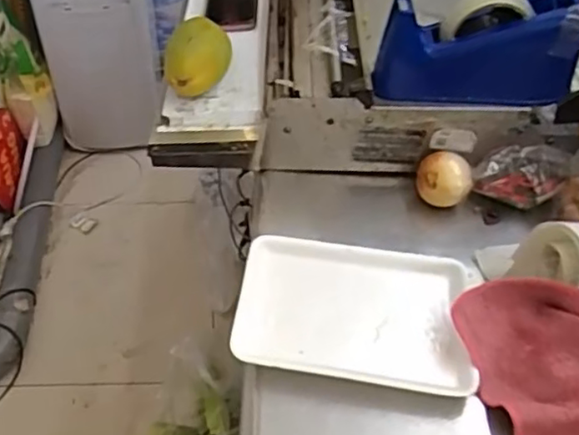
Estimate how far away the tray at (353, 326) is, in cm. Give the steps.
Edge pixels: (229, 340), (478, 374)
True size ~ 24.8 cm
Apparent size = sqrt((478 - 229)**2 + (374 - 340)**2) = 251 px
Focal length ~ 630 px
Distance from the camera = focal length * true size / apparent size = 630 * 24.8 / 251 = 62.2 cm
